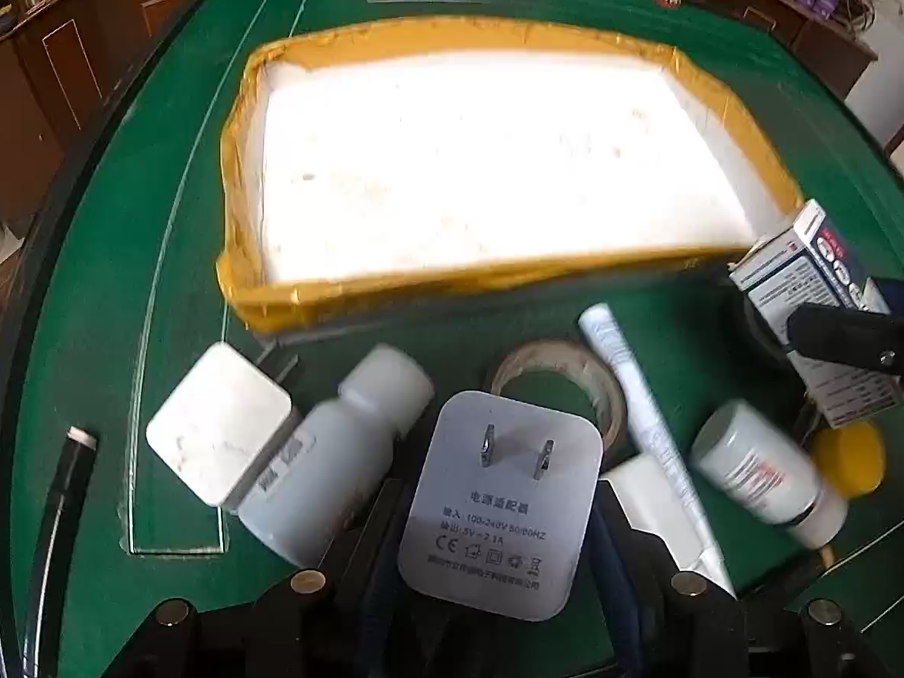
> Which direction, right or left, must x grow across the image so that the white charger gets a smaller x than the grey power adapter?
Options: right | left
right
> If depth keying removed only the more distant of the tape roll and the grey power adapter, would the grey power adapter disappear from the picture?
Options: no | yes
no
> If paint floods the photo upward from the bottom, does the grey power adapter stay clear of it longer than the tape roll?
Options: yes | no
no
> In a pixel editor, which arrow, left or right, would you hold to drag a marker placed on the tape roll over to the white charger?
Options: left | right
left
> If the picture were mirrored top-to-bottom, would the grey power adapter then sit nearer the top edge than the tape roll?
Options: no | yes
yes
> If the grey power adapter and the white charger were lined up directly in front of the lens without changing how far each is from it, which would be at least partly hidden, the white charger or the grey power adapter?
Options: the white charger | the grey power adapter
the white charger
